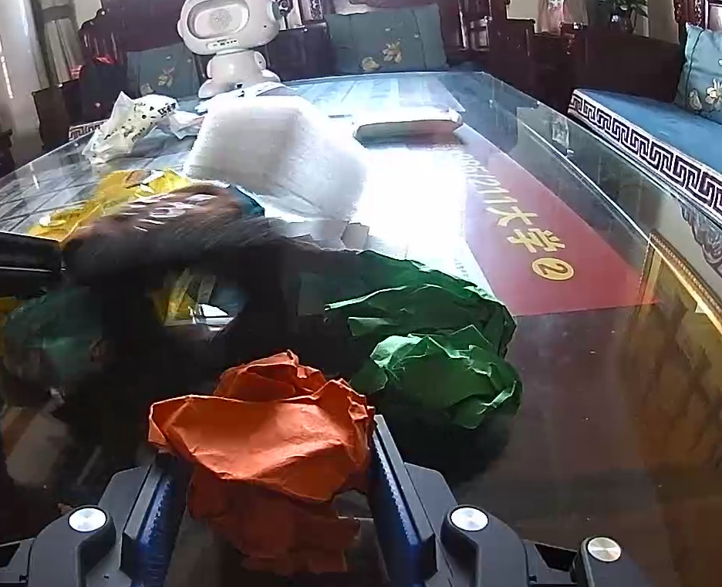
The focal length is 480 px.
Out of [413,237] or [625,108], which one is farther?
[625,108]

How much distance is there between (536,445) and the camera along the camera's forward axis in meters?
0.150

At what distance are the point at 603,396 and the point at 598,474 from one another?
39 millimetres

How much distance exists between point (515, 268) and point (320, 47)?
2042mm

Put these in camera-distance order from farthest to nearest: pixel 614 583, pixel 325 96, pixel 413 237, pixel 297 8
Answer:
pixel 297 8
pixel 325 96
pixel 413 237
pixel 614 583

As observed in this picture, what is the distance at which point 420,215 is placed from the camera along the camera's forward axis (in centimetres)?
32.2

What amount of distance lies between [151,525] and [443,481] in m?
0.058

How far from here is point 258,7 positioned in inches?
38.48

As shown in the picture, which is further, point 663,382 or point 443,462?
point 663,382

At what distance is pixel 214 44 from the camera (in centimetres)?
103.4

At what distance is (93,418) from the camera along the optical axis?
0.543ft

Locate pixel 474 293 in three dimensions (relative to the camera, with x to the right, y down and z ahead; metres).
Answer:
(0.042, 0.000, 0.171)

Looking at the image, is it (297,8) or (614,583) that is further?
(297,8)

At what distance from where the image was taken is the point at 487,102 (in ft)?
2.391

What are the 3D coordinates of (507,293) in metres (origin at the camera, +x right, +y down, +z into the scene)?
(0.075, 0.000, 0.232)

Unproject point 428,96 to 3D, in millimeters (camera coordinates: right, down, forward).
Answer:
(132, -351, 801)

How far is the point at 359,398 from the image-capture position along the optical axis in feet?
0.356

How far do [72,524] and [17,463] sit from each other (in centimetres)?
12.1

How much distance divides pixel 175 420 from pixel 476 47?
7.549ft

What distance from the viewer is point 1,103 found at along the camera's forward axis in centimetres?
188.3

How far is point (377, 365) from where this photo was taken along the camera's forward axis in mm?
148

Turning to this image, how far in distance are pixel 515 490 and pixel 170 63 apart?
93.74 inches

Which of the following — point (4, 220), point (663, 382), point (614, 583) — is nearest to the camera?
point (614, 583)
